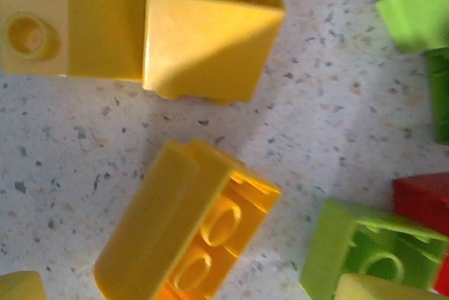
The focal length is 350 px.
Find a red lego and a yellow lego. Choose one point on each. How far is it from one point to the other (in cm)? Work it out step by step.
Red lego: pixel (429, 199), depth ≈ 10.7 cm
Yellow lego: pixel (198, 208), depth ≈ 8.0 cm
Difference in the image plane ≈ 7.4 cm
Depth difference = 10.7 - 8.0 = 2.7 cm
Distance = √(difference in the image plane² + depth difference²) = √(7.4² + 2.7²) = 7.9 cm
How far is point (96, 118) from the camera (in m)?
0.109
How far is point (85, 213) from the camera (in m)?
0.116
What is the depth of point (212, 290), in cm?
10.5
